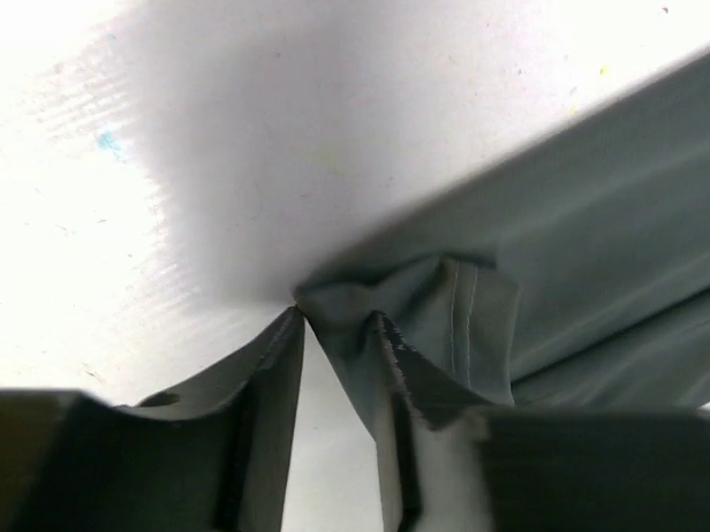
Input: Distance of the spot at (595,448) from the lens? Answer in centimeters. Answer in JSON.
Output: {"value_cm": 3.2}
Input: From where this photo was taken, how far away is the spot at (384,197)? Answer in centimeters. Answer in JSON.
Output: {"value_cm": 14.3}
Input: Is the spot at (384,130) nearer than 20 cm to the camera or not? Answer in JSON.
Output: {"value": true}
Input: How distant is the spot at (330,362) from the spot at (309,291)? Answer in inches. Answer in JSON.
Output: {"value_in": 1.5}
